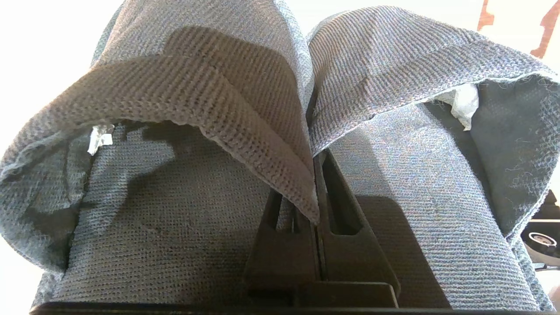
Roughly how far is the point at (533, 23) from the point at (506, 24) in the actual scene?

approximately 3.5 cm

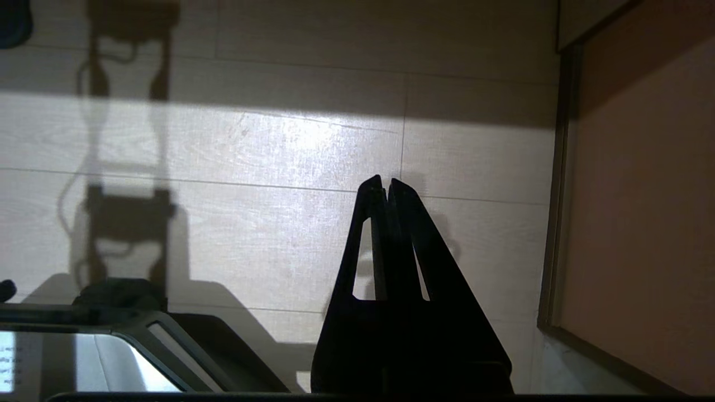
Roughly how far is the point at (56, 309) from the point at (166, 46) in the actual scene?

approximately 41.4 cm

